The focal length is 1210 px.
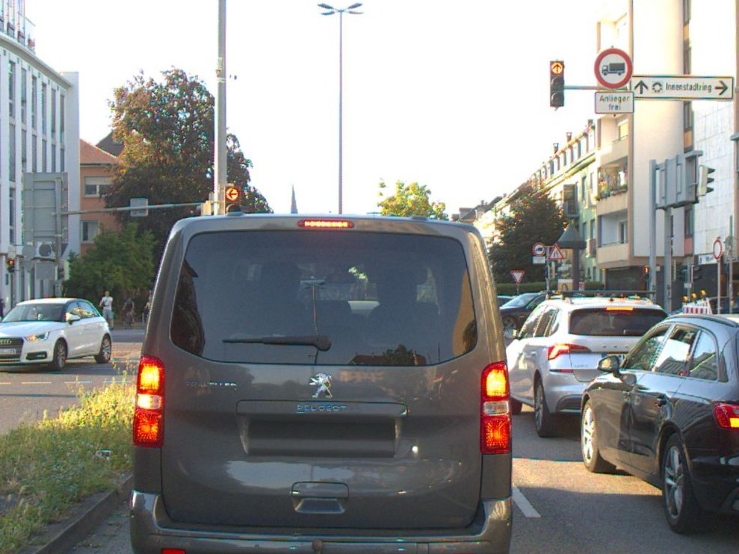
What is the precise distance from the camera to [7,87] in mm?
71420

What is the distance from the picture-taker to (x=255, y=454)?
17.9ft

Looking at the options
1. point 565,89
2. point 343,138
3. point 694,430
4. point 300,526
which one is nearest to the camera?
point 300,526

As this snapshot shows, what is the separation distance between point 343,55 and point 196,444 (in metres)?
52.0

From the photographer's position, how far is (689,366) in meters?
8.67

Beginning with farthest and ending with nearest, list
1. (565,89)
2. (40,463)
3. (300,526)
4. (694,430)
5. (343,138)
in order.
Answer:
(343,138), (565,89), (40,463), (694,430), (300,526)

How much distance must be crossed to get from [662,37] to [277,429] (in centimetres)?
6569

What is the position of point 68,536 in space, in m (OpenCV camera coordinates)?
(-1.77, 1.46, 7.09)

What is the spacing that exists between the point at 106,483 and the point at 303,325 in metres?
3.82

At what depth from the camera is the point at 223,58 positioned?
2128 centimetres

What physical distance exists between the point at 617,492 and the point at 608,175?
216 ft

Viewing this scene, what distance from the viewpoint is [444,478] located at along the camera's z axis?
5.49 metres

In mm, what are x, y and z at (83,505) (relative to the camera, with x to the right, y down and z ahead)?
(-1900, 1452, 8000)

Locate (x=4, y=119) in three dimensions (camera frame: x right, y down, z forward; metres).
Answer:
(-21.49, -8.81, 71.14)

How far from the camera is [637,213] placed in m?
67.0

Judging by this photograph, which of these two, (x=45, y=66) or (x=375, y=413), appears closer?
(x=375, y=413)

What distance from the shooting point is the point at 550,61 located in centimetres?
2208

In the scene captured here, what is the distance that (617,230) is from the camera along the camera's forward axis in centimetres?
7367

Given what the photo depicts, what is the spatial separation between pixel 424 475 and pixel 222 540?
96 centimetres

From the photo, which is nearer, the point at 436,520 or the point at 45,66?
the point at 436,520

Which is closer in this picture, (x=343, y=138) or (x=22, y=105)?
(x=343, y=138)

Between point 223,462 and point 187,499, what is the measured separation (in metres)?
0.23

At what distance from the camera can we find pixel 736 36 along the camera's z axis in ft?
196
